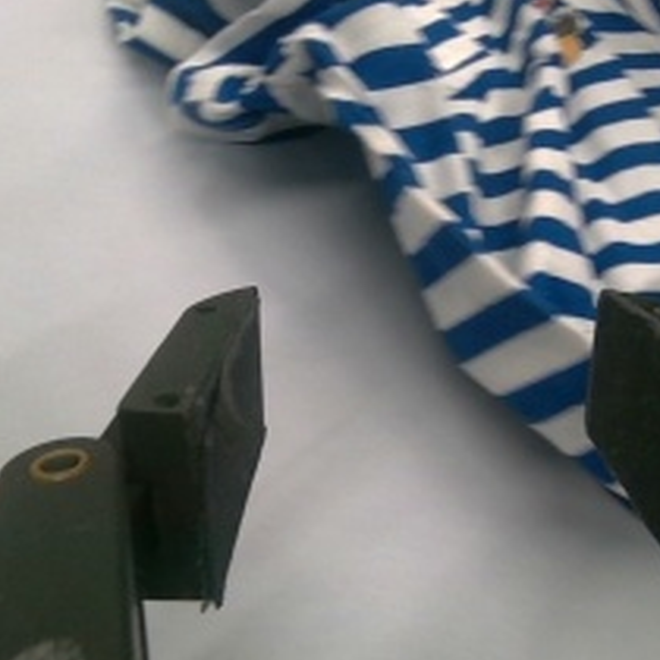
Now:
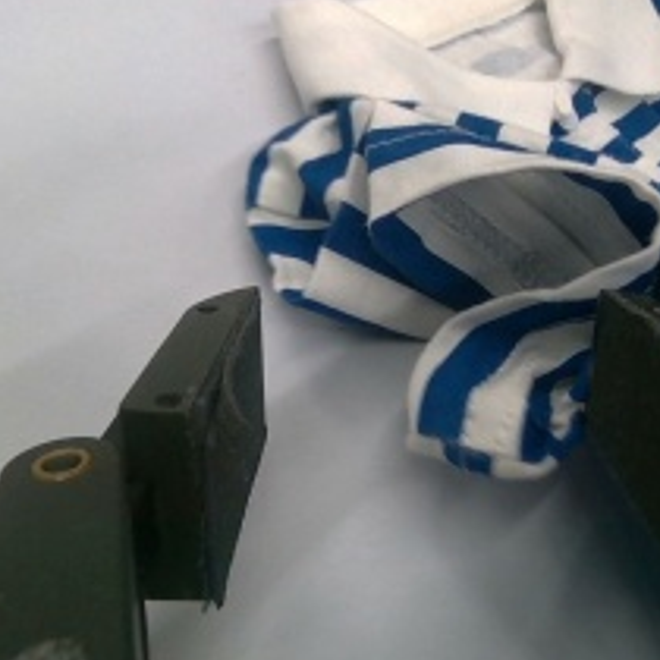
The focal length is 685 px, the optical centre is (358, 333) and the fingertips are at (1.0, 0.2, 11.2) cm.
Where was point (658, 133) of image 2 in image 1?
out of view
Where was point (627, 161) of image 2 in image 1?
[417, 5]
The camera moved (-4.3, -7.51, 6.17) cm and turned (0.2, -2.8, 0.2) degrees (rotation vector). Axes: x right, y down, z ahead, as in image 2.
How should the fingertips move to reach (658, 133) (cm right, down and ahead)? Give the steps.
In image 1: out of view, so can't triangulate
Depth by eye ≈ 20.2 cm
Right of the camera = (x - centre x) · depth / focal length = (658 - 358) · 20.2 / 685 = 8.8 cm
Down from the camera = (y - centre y) · depth / focal length = (133 - 333) · 20.2 / 685 = -5.9 cm
From the fingertips = (right, down, depth) - fingertips = (8.8, -5.9, 20.2) - (1.0, 0.2, 11.2) = (7.8, -6.1, 9.0) cm
Between the fingers? no
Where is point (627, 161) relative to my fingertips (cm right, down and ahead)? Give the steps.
In image 1: (417, 5)
Lens distortion: small
Corrected for the turn = (417, 5) rotated by (-0.2, 2.8, -0.2) degrees = (450, 6)
Disparity in x = 450 - 627 = -177 px
Pixels from centre = 450 - 358 = 92 px
Depth = (focal length · move right - pixels from centre · move ahead) / disparity = (685 · (-4.3) - 92 · 6.17) / (-177) = (-2945.5 - 567.64) / (-177) = -3513.14 / (-177) = 19.8 cm
Right of the camera = (x - centre x) · depth / focal length = (627 - 358) · 19.8 / 685 = 7.8 cm
Down from the camera = (y - centre y) · depth / focal length = (161 - 333) · 19.8 / 685 = -5.0 cm
From the fingertips = (right, down, depth) - fingertips = (7.8, -5.0, 19.8) - (1.0, 0.2, 11.2) = (6.8, -5.2, 8.6) cm
Between the fingers? no
